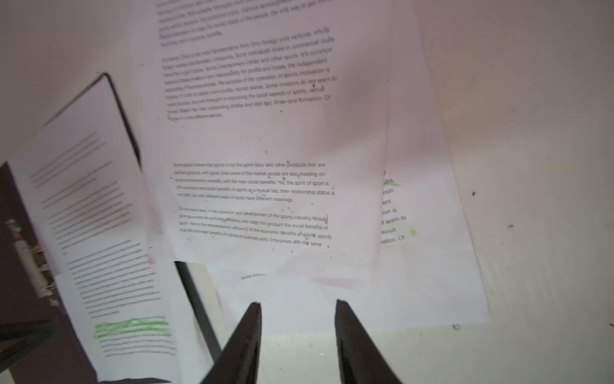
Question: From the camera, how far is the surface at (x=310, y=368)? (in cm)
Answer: 19.0 centimetres

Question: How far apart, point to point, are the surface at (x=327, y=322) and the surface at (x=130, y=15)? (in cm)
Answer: 29.0 centimetres

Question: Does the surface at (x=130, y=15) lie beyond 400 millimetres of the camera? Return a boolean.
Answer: false

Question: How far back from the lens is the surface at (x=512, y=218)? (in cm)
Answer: 12.7 centimetres

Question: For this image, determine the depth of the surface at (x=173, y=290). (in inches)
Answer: 8.6 inches

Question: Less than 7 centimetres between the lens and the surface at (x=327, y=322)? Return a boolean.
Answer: false

